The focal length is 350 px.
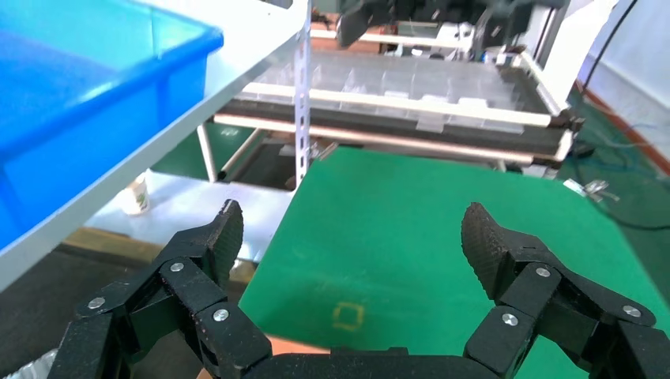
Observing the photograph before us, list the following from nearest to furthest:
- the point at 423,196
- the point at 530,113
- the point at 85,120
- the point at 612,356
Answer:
the point at 612,356 < the point at 85,120 < the point at 423,196 < the point at 530,113

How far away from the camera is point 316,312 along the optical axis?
0.458 metres

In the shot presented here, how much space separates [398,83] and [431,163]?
1.415 ft

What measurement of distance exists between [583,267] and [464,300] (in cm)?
21.8

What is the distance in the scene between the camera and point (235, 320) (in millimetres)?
85

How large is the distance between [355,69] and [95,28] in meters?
0.936

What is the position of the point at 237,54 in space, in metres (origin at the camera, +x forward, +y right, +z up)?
(0.434, -0.125, 0.177)

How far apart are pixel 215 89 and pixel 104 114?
0.155 meters

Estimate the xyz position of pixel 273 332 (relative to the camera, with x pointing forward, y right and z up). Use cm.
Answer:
(43.2, -7.8, -17.4)

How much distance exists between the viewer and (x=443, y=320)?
457mm

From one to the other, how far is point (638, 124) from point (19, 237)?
11.002 feet

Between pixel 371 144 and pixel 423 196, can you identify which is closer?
pixel 423 196

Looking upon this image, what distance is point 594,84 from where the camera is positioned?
9.780 feet

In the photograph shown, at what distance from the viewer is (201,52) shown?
28.1 cm

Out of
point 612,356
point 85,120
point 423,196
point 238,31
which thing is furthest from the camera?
point 423,196

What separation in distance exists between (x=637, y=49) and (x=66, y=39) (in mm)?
3486

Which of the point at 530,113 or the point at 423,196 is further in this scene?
the point at 530,113

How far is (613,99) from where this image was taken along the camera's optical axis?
2742mm

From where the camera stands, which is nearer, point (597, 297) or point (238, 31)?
point (597, 297)

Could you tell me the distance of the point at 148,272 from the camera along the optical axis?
0.349 ft

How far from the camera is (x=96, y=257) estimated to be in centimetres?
60.1

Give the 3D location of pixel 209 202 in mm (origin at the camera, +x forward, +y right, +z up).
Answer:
(805, -295, -21)

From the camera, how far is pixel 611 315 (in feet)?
0.302
